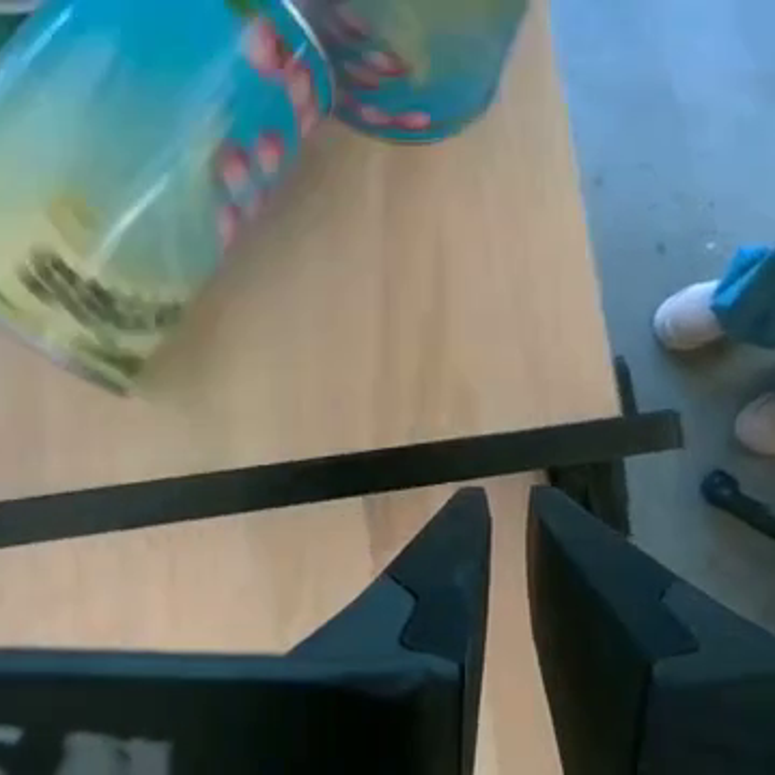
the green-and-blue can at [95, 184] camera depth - 6 in.
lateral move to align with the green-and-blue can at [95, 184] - 3 in left.
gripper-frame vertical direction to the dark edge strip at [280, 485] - Down.
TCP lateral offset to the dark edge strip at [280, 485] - 2 in left.
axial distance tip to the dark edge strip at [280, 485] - 2 in.
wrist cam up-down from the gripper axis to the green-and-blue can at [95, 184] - 2 in up.
